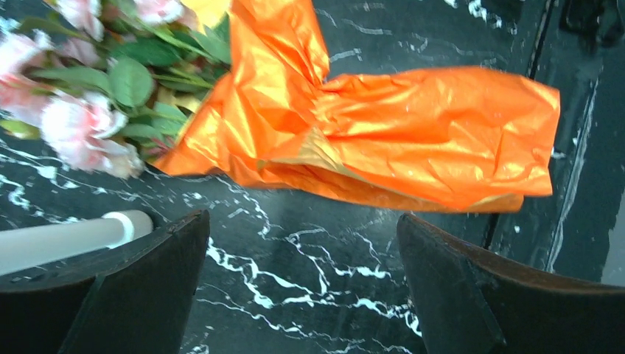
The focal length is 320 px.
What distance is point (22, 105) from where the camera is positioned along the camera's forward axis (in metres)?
0.245

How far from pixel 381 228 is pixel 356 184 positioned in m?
0.072

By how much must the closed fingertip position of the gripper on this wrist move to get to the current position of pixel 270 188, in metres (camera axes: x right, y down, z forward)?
(-0.033, -0.010, 0.161)

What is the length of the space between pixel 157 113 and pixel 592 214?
0.447 metres

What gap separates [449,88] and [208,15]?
256 mm

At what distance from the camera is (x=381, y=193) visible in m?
0.297

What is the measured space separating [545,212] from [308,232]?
0.253 m

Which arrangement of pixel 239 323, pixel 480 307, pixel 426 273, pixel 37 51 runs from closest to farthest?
1. pixel 480 307
2. pixel 426 273
3. pixel 37 51
4. pixel 239 323

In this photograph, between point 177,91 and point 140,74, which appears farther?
point 177,91

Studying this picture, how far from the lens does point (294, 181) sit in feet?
0.953

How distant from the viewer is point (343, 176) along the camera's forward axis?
29.2 cm

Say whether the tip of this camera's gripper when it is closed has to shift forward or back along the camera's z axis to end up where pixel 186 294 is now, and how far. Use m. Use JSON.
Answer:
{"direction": "back", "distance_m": 0.028}

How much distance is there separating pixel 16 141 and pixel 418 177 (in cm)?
41.7

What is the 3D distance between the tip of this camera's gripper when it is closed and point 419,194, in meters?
0.138

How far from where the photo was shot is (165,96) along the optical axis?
1.083 feet

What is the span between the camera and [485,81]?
0.261m

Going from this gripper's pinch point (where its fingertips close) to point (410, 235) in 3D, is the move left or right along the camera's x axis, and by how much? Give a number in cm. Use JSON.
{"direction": "right", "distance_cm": 4.5}

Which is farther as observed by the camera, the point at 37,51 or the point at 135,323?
the point at 37,51

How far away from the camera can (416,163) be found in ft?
0.856

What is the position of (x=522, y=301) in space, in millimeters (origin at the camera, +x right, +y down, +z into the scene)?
(43, 24, 63)

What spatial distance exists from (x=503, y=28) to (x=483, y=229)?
0.714 ft

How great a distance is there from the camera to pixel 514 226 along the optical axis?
335mm

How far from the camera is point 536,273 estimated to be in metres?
0.077

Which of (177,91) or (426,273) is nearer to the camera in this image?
(426,273)

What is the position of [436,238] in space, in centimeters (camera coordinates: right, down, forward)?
(4.3, 2.0, 10.6)

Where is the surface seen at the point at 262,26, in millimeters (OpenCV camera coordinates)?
(-40, -137, 282)

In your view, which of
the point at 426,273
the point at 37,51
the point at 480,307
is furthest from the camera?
the point at 37,51
